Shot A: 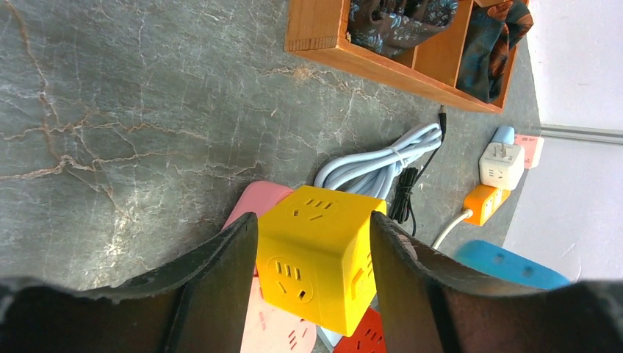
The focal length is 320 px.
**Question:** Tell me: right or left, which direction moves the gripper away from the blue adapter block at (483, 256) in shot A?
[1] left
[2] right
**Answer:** [1]

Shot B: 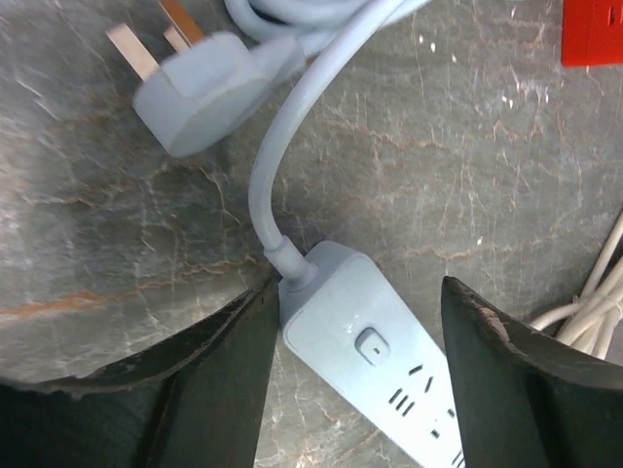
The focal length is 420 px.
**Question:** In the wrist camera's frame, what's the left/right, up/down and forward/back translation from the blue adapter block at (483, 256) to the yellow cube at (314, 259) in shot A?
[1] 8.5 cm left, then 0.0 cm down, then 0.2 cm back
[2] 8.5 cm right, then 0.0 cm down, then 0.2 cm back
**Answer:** [1]

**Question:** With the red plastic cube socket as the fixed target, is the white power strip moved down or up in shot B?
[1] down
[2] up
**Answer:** [2]

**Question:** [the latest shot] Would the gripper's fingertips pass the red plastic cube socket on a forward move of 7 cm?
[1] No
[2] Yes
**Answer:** [1]

